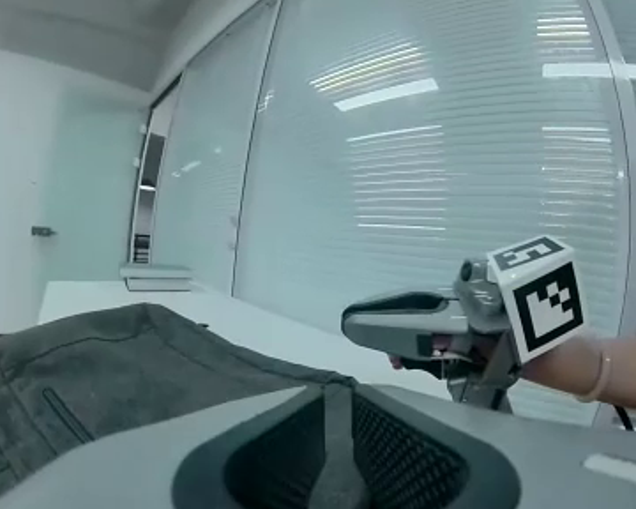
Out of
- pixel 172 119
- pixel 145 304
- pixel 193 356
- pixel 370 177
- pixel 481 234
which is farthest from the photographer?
pixel 172 119

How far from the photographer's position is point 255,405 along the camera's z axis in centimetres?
8.8

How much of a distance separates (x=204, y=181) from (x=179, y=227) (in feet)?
1.125

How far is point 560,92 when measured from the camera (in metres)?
0.363

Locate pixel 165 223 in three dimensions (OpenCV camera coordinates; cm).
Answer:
(-97.2, -19.7, 157.9)

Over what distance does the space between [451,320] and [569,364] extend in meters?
0.123

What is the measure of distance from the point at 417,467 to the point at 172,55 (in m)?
3.152

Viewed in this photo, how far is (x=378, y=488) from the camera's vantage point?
3.25 inches

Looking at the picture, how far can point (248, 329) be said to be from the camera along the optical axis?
0.644 metres

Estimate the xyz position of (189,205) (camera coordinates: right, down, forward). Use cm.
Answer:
(-67.3, -25.5, 132.7)

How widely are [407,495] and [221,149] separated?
130.7cm

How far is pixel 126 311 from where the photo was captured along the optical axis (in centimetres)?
36.0

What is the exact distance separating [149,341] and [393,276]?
495 millimetres

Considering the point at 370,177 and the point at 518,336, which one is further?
the point at 370,177

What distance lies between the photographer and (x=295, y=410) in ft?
0.283

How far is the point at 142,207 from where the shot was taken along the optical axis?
2.380 meters

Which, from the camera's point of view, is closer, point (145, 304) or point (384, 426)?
point (384, 426)

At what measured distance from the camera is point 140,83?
2232mm

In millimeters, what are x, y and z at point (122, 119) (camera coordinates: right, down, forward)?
(-1949, -1334, 2177)

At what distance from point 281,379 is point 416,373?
0.281m

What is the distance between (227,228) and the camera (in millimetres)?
1045

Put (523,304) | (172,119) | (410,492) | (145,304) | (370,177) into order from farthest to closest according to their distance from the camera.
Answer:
(172,119) > (370,177) > (145,304) > (523,304) > (410,492)

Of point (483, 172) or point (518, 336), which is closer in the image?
point (518, 336)
